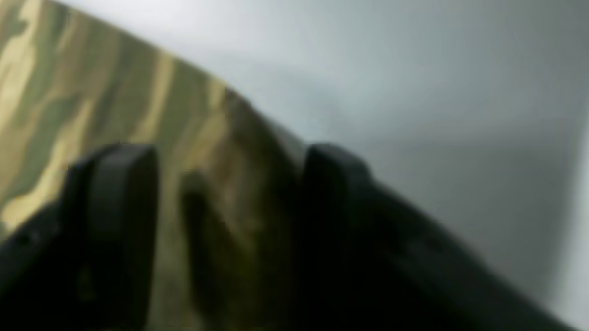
- the surface at (x=81, y=175) to the surface at (x=246, y=40) dist (inches): 3
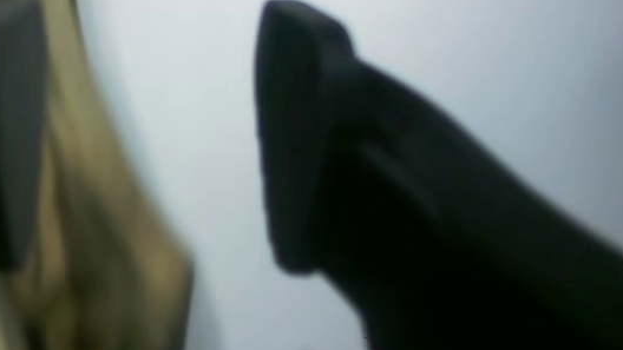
- the surface at (x=228, y=125) to the surface at (x=156, y=317) dist (inches): 3
